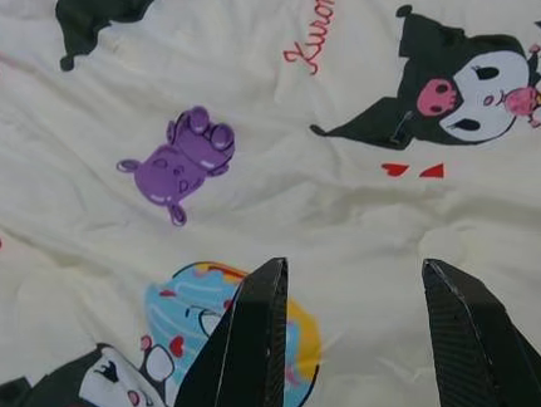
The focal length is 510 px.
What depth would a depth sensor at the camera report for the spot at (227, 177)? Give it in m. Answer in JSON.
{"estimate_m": 0.464}
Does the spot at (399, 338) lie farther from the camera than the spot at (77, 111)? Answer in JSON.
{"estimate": false}
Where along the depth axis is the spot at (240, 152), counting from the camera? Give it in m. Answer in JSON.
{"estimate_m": 0.471}
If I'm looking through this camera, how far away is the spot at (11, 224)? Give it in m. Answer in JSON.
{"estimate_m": 0.480}
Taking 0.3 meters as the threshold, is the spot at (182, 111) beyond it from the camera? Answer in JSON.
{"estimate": true}
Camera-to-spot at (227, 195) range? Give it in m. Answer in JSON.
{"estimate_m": 0.456}
